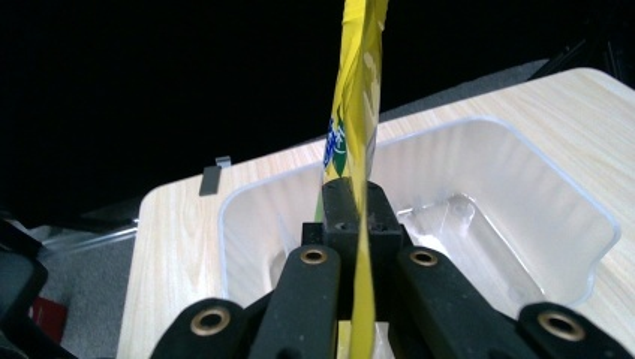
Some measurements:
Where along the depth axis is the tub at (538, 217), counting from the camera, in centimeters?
Roughly 24.6 cm from the viewpoint.

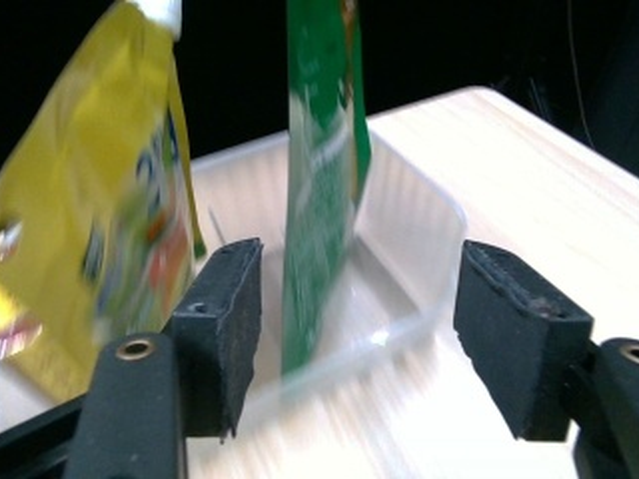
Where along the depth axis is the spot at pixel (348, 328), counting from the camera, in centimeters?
Roughly 29.3 cm from the viewpoint.

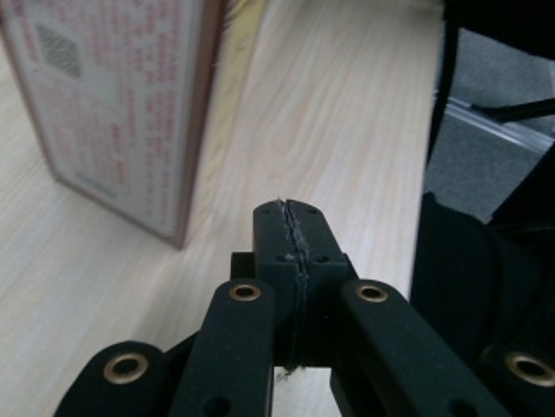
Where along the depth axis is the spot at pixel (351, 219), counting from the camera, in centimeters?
Roughly 16.8 cm from the viewpoint.

